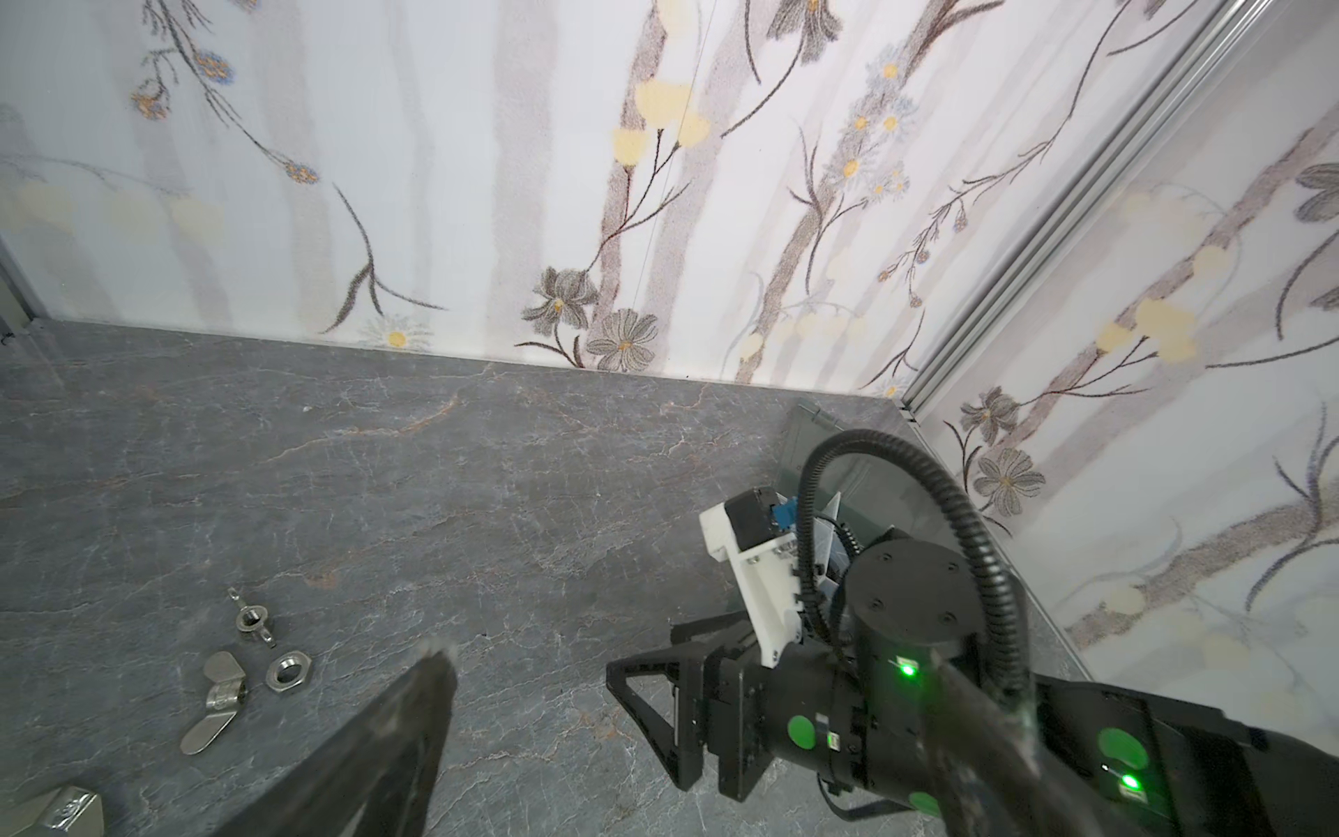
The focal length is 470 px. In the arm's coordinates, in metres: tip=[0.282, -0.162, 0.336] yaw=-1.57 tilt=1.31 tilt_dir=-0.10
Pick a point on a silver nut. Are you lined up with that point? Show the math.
Silver nut: at (290, 669)
Spot straight below the gripper: below the picture
Gap right in the picture ≈ -0.174 m
Gap up in the picture ≈ 0.098 m
Picture right, in the arm's axes = (cos(yaw), sin(yaw)) = (cos(-1.57), sin(-1.57)) = (0.001, -1.000)
Picture up, in the arm's axes = (-sin(yaw), cos(yaw)) = (1.000, 0.001)
Move = gap right · picture right + gap up · picture up = -0.174 · (0.001, -1.000) + 0.098 · (1.000, 0.001) = (0.098, 0.174) m
Target = tip + move = (0.282, -0.162) + (0.098, 0.174) = (0.380, 0.012) m
Distance to move = √(0.098² + 0.174²) = 0.200 m
Lined up (within 0.02 m)? 0.200 ≥ 0.02, so no
